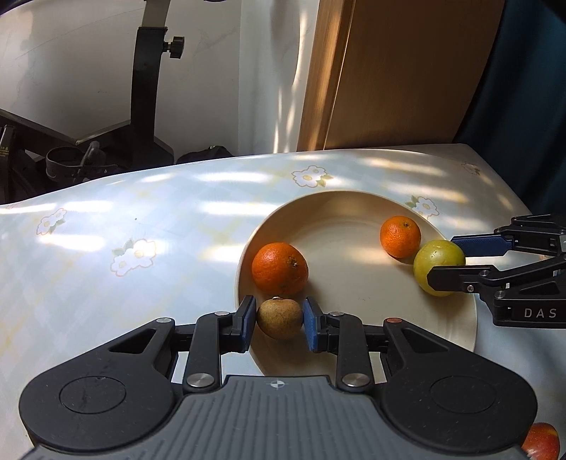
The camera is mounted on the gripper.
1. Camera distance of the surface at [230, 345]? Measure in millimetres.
102
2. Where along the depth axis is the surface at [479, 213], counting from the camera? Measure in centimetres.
28.6
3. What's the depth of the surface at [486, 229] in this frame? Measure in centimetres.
26.8
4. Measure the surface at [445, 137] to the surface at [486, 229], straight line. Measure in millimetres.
246
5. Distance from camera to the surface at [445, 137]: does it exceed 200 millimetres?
Yes
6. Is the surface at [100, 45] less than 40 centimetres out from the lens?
No
